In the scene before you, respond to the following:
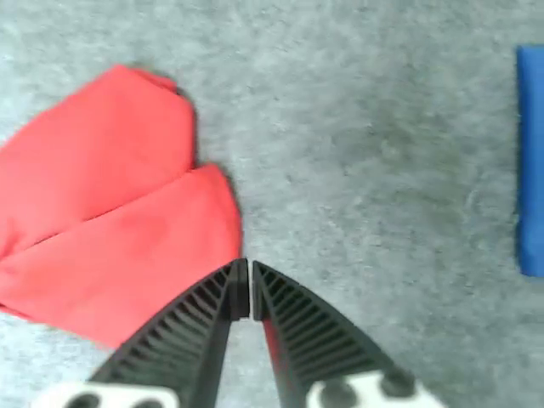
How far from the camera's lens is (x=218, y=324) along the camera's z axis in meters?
0.103

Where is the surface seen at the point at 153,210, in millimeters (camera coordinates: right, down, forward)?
(-74, 4, 244)

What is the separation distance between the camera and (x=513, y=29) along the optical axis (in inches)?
9.72

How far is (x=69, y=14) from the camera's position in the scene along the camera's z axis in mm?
271

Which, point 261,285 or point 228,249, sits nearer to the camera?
point 261,285

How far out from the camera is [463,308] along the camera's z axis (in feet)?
0.828

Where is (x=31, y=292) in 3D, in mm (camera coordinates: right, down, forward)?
(-153, 56, 246)

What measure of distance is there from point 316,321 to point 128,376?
0.046 meters

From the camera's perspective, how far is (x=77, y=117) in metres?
0.244

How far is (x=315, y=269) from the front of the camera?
0.260 meters

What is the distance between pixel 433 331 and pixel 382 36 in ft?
0.647

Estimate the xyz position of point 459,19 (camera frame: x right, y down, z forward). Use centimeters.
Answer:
(12.3, -12.0, 25.0)

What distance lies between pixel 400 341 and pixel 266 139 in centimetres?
16.2

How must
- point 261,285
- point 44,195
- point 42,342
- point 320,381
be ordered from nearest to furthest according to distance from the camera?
point 320,381, point 261,285, point 44,195, point 42,342

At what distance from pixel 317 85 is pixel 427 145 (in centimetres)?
8.3

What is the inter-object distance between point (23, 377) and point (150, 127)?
0.678 feet

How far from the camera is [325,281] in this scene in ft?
0.851

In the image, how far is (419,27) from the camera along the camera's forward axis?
0.252 meters

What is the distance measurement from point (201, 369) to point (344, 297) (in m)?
0.188

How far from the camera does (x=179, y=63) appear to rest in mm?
264

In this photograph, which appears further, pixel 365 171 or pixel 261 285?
pixel 365 171

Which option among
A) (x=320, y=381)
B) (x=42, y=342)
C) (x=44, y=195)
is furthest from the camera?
(x=42, y=342)
